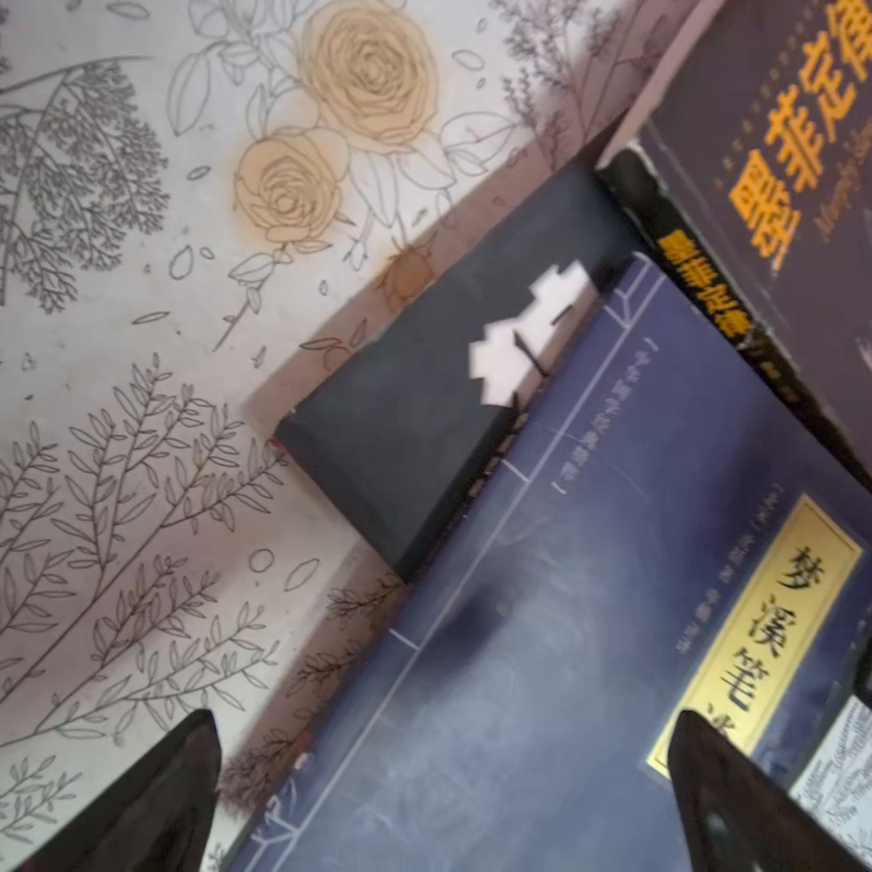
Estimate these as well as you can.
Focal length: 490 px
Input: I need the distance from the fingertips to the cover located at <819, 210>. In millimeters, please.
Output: The Euclidean distance from the gripper fingertips to the cover located at <819, 210> is 179 millimetres.
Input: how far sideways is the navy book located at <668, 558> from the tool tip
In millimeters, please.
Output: The off-center distance of the navy book located at <668, 558> from the gripper centerline is 63 millimetres to the right.
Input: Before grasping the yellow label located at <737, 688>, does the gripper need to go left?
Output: No
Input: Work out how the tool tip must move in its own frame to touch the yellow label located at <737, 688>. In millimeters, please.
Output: In the gripper's frame, the offset from the fingertips to the yellow label located at <737, 688> is 87 millimetres to the right, 39 millimetres down and 40 millimetres forward.
